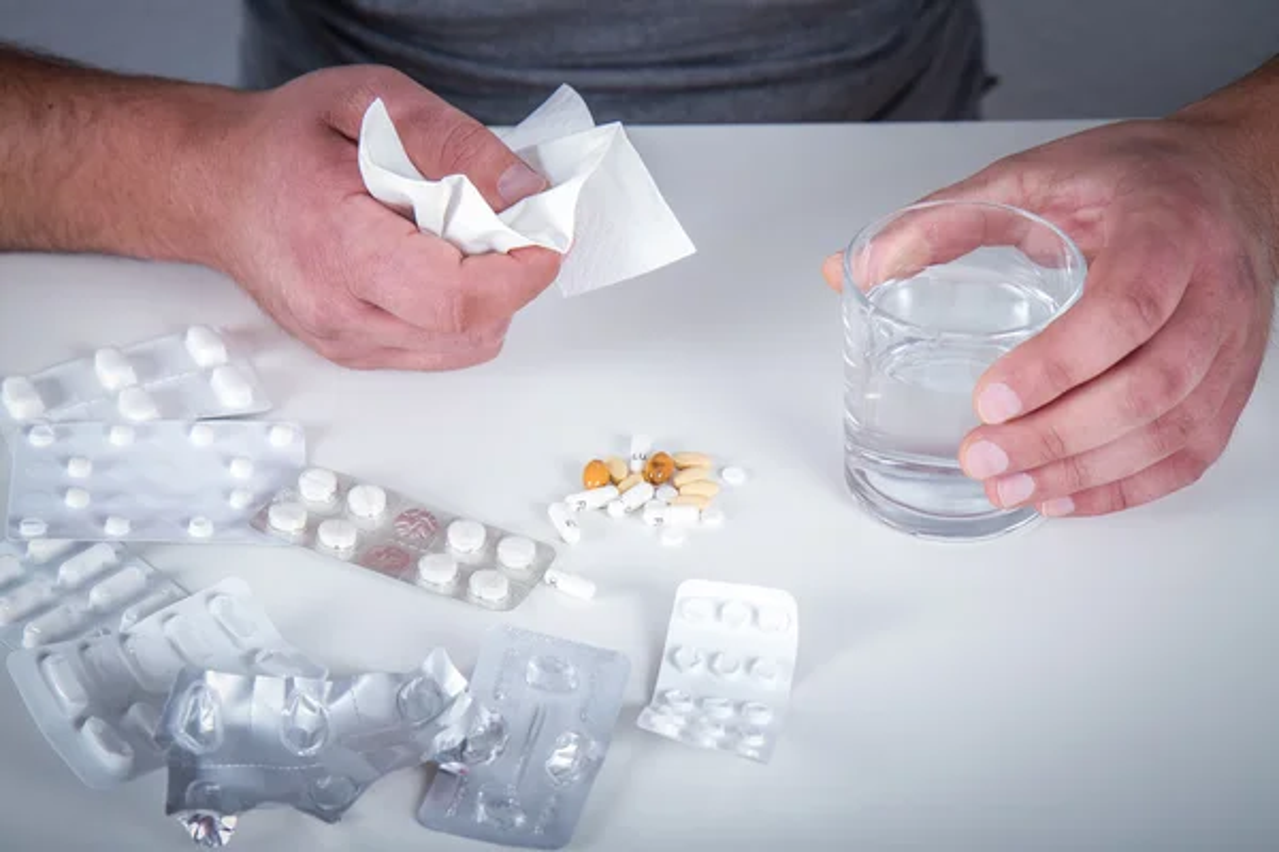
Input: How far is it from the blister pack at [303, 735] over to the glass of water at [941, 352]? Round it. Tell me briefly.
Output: Approximately 22 cm.
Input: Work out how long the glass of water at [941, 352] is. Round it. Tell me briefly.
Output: Somewhere around 10 cm.
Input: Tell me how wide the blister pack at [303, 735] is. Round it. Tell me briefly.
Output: About 4 cm.
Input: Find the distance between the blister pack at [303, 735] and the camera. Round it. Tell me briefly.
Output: Around 64 cm.
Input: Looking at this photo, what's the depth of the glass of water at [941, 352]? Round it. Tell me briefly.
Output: 69 cm from the camera.
